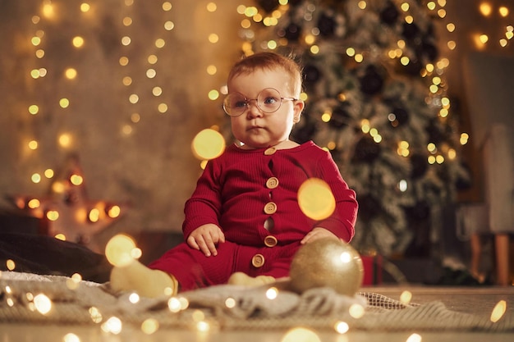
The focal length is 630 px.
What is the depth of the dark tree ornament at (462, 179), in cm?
311.9
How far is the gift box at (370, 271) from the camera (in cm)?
255.9
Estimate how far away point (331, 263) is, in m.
0.958
